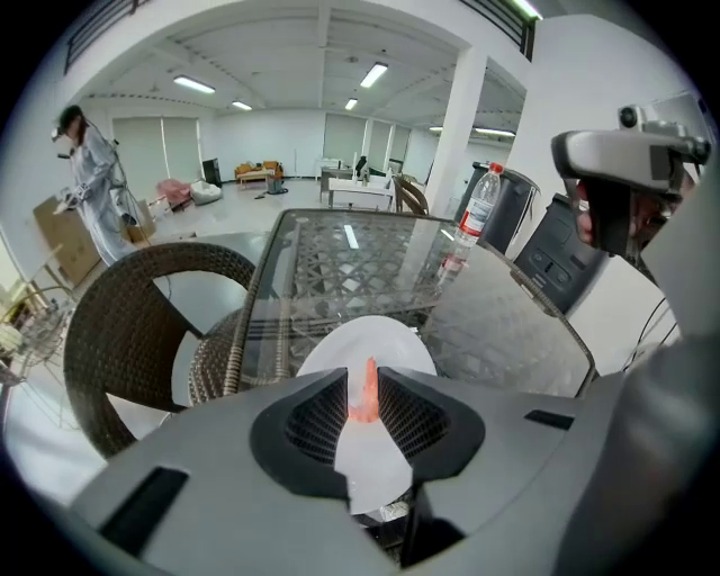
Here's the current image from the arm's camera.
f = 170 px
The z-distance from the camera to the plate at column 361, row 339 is 0.164 meters.
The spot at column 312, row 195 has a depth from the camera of 3.708 meters.
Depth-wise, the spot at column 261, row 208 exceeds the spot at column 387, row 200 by 1.092 meters.
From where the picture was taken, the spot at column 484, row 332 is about 0.225 meters away.
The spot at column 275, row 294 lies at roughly 0.222 meters from the camera.
